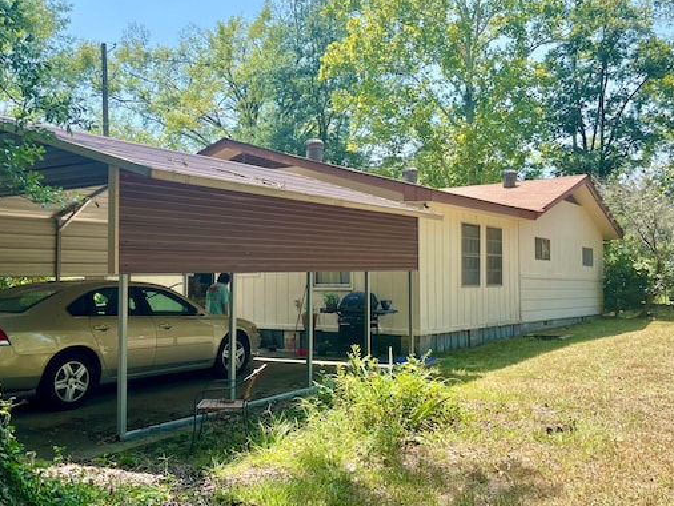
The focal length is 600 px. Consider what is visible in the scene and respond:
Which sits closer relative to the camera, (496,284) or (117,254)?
(117,254)

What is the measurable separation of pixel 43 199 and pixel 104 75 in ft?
65.4

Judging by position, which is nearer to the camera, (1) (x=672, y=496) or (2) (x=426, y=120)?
(1) (x=672, y=496)

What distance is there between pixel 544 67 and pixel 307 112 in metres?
11.1

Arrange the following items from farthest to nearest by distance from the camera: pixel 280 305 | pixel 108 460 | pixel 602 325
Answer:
pixel 602 325
pixel 280 305
pixel 108 460

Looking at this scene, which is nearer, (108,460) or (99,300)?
(108,460)

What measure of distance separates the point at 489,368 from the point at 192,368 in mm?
4464

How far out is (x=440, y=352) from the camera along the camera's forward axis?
11.2 meters

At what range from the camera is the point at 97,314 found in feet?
23.2

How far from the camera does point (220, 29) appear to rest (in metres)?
30.3

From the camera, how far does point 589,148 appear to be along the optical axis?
98.3ft

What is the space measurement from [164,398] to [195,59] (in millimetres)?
26194

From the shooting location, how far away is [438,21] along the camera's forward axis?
27124 millimetres

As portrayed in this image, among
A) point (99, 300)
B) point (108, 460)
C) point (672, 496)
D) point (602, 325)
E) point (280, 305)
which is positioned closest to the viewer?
point (672, 496)

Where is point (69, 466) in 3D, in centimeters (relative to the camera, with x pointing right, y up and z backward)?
(-210, -168, -481)

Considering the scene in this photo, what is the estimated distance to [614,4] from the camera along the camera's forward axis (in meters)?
27.7

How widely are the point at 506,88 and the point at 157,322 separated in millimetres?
22308

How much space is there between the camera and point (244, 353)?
29.3ft

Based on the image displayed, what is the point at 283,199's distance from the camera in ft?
23.2

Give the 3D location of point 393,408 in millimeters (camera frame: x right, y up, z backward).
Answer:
(531, -1452, -5600)

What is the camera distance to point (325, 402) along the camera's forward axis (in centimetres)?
679

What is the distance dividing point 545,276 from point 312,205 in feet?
32.5

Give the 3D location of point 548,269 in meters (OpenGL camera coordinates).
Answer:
(5.66, -0.45, -15.86)
